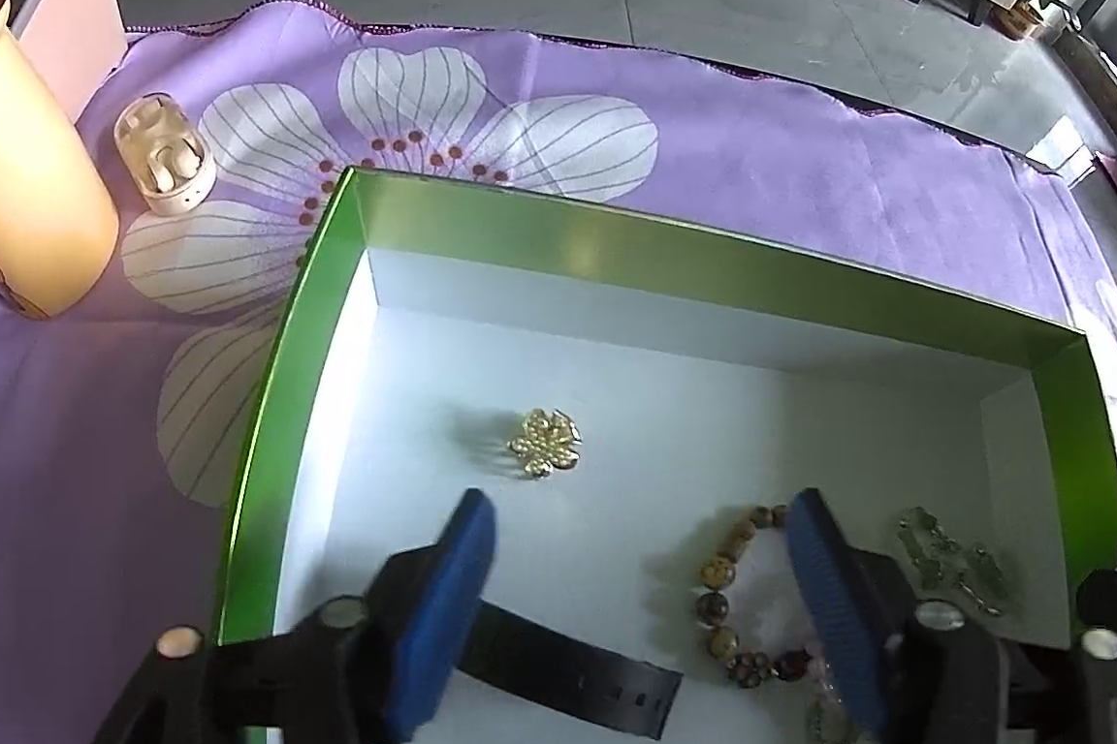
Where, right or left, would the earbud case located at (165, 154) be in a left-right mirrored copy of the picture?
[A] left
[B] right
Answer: [B] right
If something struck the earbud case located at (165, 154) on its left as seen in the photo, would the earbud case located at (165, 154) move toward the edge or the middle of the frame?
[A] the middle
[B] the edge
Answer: [A] the middle
